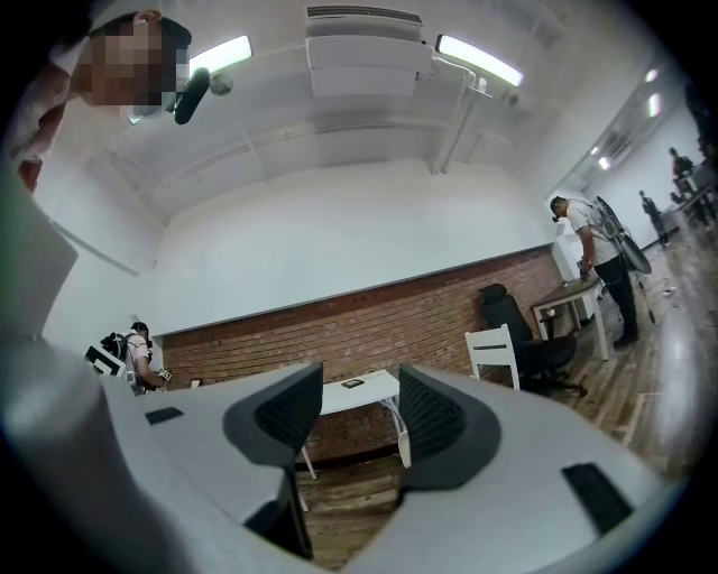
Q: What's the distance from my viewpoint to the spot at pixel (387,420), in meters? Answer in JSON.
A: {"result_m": 1.097}
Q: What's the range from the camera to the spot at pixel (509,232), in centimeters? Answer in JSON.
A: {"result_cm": 158.3}
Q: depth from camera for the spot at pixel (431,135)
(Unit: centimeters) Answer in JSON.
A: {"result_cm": 162.8}
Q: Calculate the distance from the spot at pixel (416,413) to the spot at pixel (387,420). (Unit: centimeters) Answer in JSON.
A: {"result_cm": 146.1}
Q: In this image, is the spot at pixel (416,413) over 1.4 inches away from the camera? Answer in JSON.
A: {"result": true}
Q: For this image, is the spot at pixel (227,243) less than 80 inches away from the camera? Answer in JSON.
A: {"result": true}
